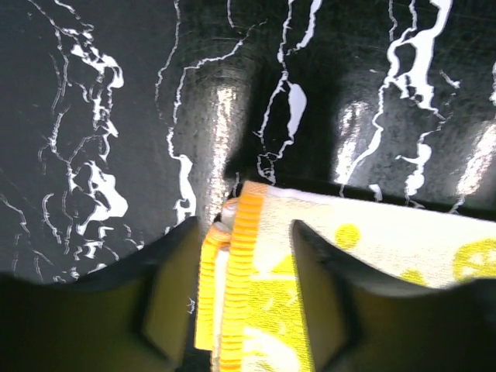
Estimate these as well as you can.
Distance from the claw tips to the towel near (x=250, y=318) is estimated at 7.0 centimetres.
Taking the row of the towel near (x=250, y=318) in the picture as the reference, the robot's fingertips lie above it.
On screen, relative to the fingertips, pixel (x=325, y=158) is higher.
